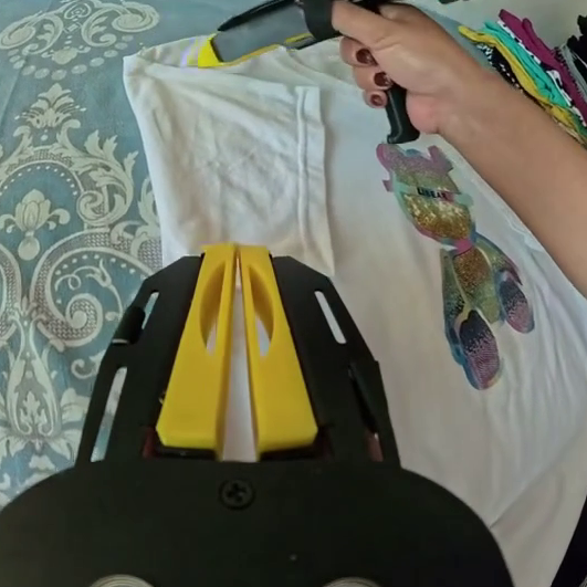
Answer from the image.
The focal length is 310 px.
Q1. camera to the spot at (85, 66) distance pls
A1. 0.212 m

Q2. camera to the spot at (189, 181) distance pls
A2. 0.204 m

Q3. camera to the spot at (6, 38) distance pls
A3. 0.187 m

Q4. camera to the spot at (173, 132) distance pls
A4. 0.209 m

